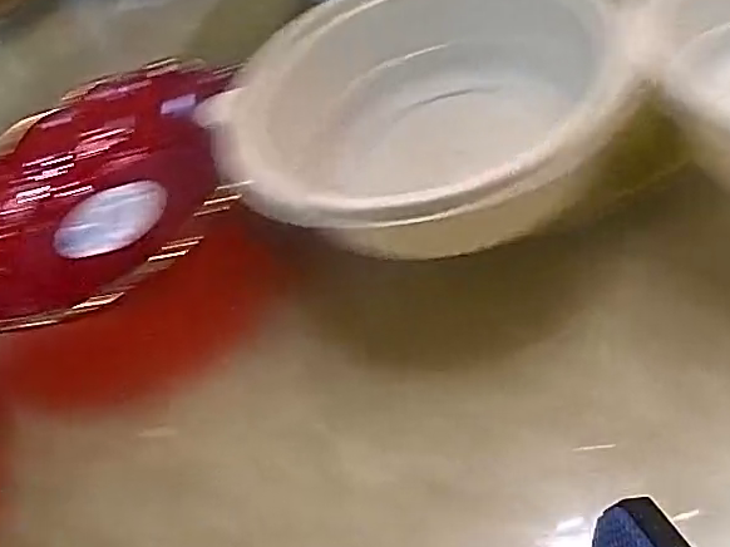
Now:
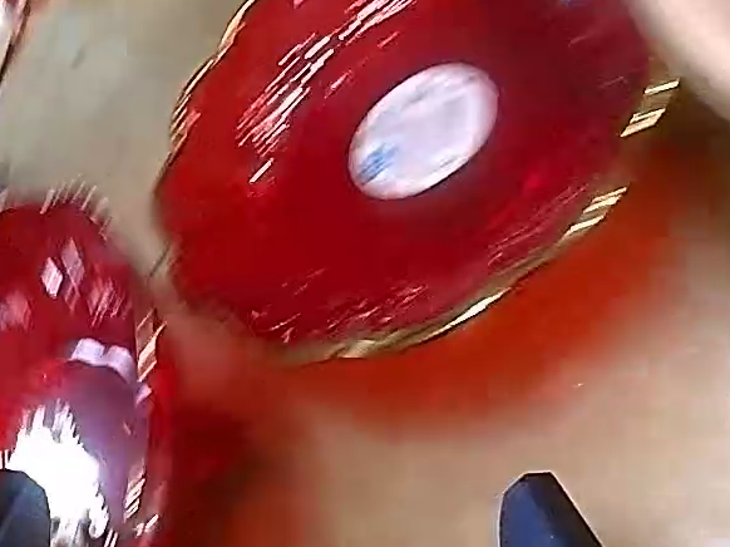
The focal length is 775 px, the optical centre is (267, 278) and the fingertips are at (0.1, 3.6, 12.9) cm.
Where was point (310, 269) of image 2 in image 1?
[16, 289]
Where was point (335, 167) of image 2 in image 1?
[46, 238]
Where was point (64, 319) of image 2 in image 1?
out of view
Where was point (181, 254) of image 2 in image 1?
out of view
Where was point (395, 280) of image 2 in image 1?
[66, 298]
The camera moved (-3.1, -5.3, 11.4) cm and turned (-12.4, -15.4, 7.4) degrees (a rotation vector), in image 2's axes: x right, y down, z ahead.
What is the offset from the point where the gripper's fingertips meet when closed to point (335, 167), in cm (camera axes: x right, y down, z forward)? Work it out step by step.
In image 1: (46, 238)
Lens distortion: too large to triangulate
Estimated depth ~ 23.7 cm
Right of the camera = (x - centre x) * depth / focal length = (335 - 267) * 23.7 / 775 = 2.1 cm
Down from the camera = (y - centre y) * depth / focal length = (167 - 278) * 23.7 / 775 = -3.4 cm
From the fingertips = (right, down, depth) - fingertips = (2.1, -3.4, 23.7) - (0.1, 3.6, 12.9) = (2.0, -7.0, 10.8) cm
Is that point where the fingertips would close? no
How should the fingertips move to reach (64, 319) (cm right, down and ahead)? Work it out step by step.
In image 1: out of view, so can't triangulate
Estimated depth ~ 26.1 cm
Right of the camera ~ -7.0 cm
Down from the camera ~ 1.4 cm
From the fingertips = (right, down, depth) - fingertips = (-7.0, 1.4, 26.1) - (0.1, 3.6, 12.9) = (-7.1, -2.2, 13.2) cm
Is that point where the fingertips would close? no
